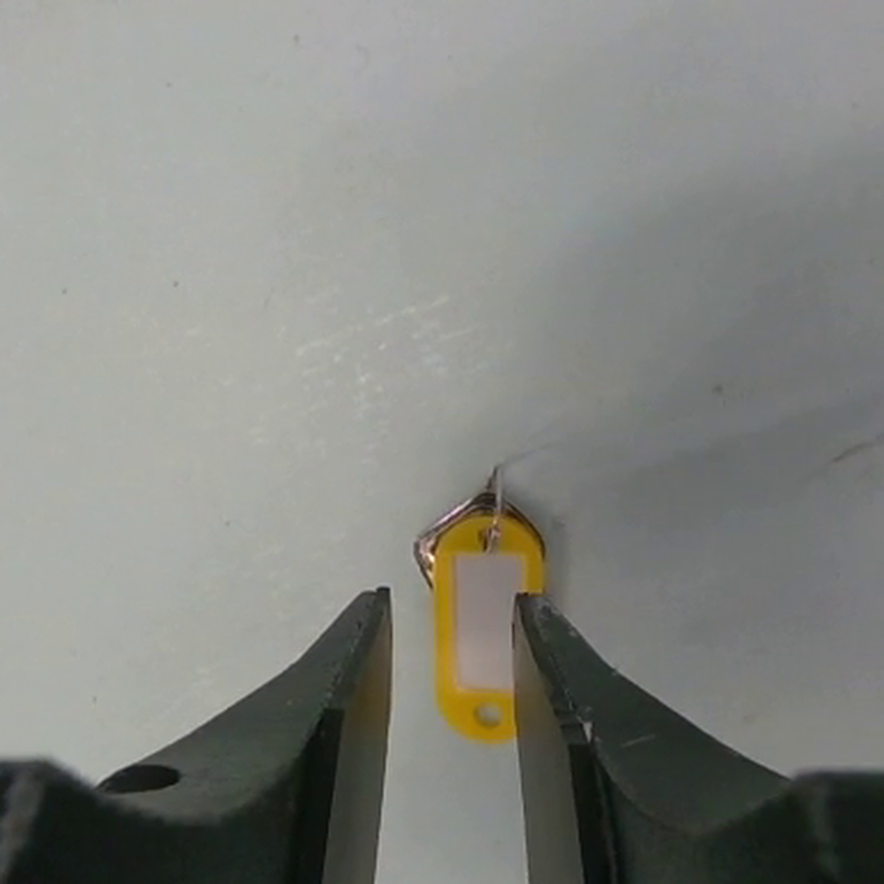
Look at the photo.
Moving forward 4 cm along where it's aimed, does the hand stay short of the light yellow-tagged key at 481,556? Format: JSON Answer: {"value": false}
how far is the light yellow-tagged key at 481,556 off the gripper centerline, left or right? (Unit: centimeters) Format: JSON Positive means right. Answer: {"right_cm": 0.6}
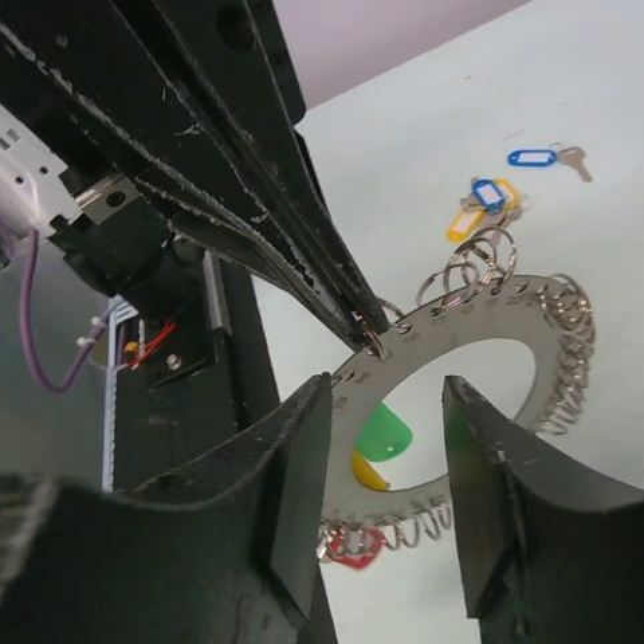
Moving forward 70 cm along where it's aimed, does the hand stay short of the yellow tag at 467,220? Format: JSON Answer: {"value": false}
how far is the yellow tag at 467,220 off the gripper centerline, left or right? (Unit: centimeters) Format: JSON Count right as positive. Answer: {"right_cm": 7.4}
